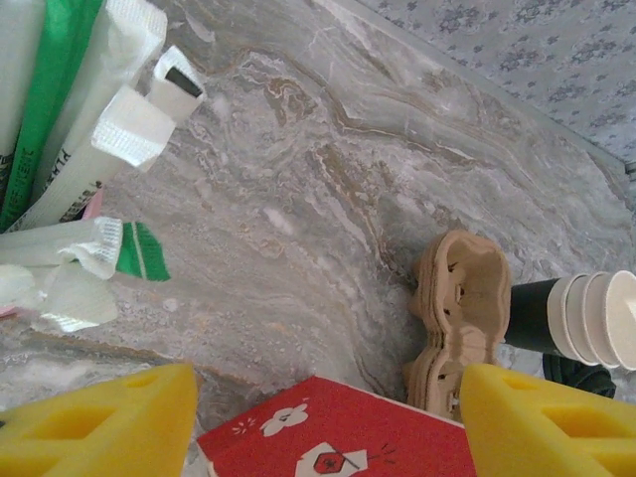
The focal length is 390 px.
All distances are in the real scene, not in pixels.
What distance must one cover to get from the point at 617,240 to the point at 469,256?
0.440 m

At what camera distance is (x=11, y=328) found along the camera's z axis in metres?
0.244

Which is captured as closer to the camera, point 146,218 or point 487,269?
point 146,218

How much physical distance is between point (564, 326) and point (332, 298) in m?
0.215

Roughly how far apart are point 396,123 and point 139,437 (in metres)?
0.421

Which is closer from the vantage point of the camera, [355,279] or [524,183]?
[355,279]

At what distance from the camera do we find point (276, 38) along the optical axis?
377mm

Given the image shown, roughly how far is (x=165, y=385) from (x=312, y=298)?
10.92 inches

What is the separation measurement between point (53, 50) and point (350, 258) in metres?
0.302

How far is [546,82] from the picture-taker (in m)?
0.559

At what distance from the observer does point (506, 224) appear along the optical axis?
0.510 m

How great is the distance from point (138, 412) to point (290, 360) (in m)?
0.277

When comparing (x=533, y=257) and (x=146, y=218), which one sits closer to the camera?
(x=146, y=218)

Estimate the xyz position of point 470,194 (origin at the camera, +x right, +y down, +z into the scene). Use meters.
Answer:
(0.184, -0.056, 0.484)

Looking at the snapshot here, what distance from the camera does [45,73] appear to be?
0.361 feet

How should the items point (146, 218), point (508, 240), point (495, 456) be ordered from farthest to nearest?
point (508, 240) > point (146, 218) > point (495, 456)

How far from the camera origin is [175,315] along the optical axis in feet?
0.965

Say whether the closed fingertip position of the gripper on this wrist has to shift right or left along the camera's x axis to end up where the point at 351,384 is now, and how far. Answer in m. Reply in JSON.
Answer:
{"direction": "right", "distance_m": 0.025}

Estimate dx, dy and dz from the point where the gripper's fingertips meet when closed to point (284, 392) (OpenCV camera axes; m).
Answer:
(-0.033, 0.092, 0.230)

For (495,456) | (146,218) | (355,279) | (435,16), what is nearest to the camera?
(495,456)

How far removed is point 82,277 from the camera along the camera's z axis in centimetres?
9.0

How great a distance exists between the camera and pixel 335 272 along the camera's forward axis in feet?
1.212

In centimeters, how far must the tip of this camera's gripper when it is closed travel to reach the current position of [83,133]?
10.7

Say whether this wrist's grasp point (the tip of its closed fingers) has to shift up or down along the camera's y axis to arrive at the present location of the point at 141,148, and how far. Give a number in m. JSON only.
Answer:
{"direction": "up", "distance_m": 0.058}

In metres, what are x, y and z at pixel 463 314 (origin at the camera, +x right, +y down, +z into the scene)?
(0.147, 0.079, 0.407)

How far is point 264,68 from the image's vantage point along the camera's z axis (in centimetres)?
36.5

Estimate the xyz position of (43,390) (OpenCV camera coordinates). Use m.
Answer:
(-0.180, 0.097, 0.248)
